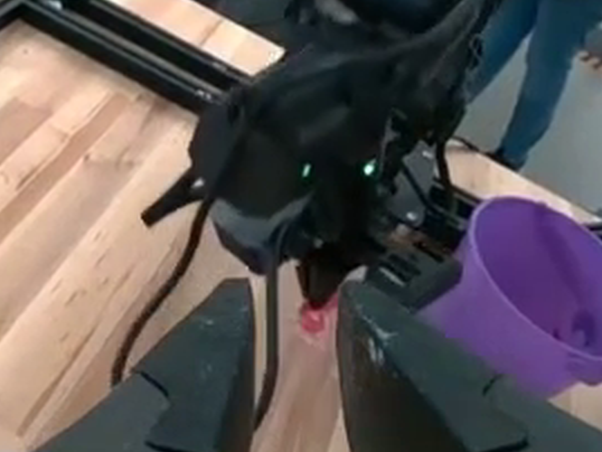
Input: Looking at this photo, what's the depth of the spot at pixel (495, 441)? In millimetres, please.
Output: 65 millimeters.
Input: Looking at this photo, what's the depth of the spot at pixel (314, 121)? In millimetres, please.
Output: 343 millimeters.
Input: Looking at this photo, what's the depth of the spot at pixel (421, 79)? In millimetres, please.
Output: 359 millimeters.
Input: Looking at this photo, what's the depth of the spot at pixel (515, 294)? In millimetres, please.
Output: 615 millimeters.
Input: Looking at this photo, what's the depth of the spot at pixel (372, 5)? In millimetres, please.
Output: 353 millimeters.
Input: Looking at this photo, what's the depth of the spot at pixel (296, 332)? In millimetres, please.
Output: 554 millimeters.
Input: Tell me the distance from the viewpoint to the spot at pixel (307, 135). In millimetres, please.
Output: 341 millimeters.
